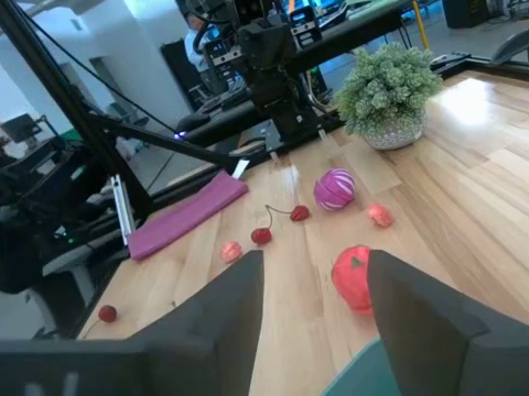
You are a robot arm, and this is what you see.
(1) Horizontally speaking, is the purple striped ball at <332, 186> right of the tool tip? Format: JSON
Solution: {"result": true}
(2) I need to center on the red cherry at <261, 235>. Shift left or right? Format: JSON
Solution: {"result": "left"}
